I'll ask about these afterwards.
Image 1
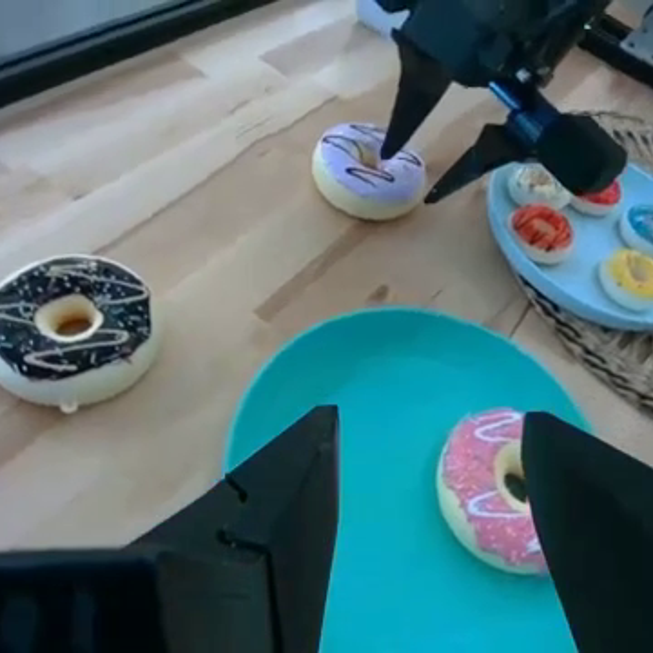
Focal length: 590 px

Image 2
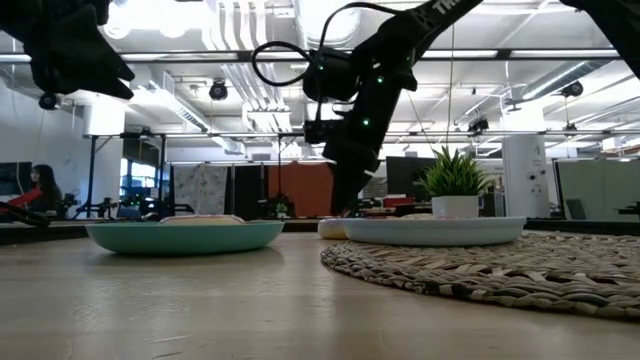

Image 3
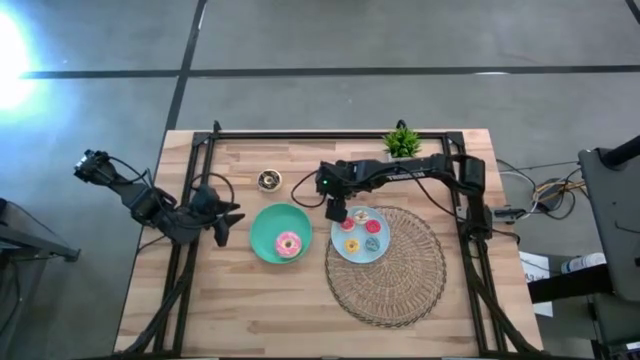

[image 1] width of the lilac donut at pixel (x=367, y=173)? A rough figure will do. 3 inches wide.
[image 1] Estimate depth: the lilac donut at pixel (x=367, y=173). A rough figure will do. About 15 inches.
